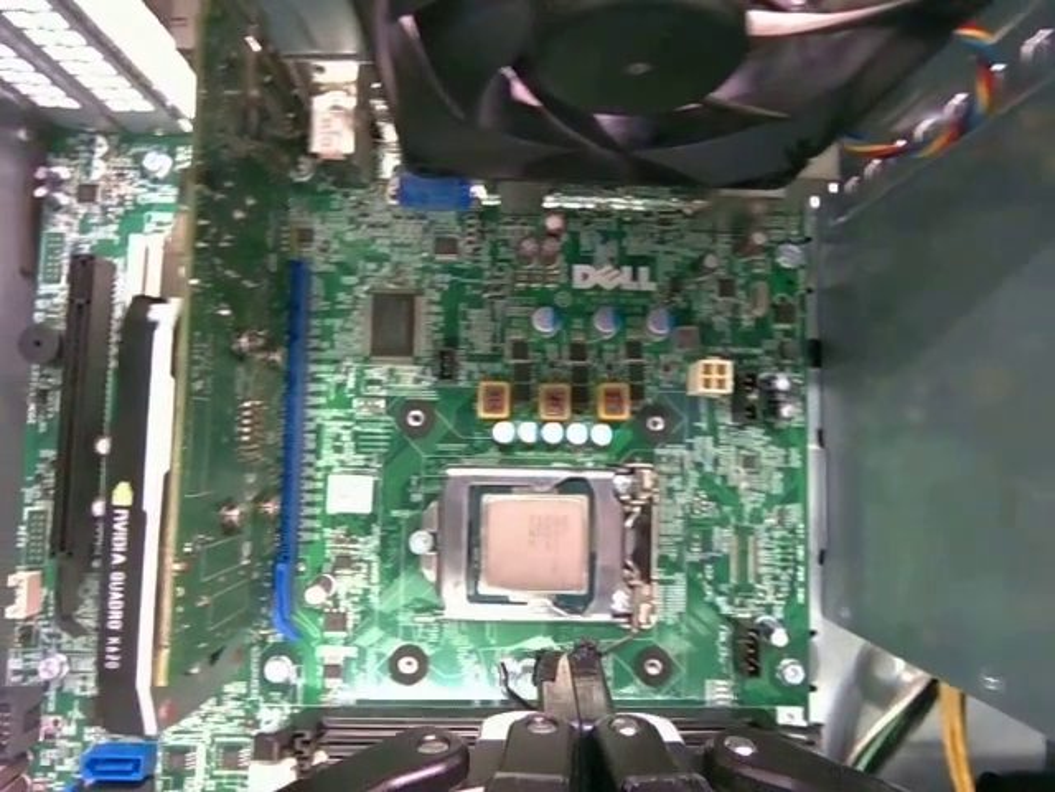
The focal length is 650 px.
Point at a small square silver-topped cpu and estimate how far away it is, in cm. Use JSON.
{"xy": [533, 532], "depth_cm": 19.7}
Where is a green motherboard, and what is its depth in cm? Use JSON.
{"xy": [521, 438], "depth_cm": 19.7}
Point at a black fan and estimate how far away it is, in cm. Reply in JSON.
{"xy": [610, 91], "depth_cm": 12.1}
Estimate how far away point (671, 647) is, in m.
0.203
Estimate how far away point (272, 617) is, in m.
0.183
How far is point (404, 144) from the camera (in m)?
0.140
